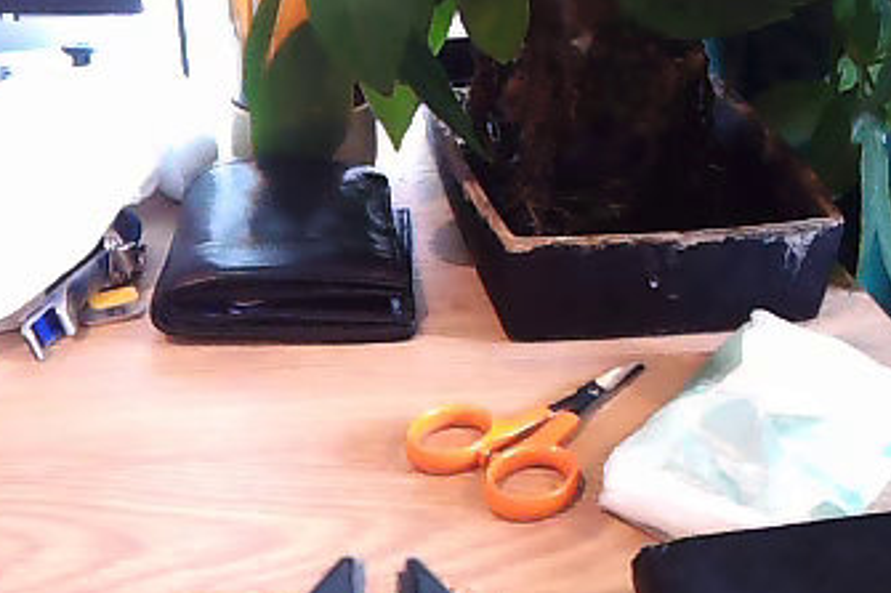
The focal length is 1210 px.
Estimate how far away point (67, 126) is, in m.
0.457
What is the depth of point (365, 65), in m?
0.408
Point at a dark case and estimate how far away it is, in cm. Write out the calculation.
Location: (293, 253)
Opposite edges: (171, 251), (410, 251)
Apparent size = 410 - 171 = 239 px
Real size ≈ 8.8 cm
Depth = focal length × real size / apparent size = 1210 × 8.8 / 239 = 44.6 cm
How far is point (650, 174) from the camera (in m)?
0.483
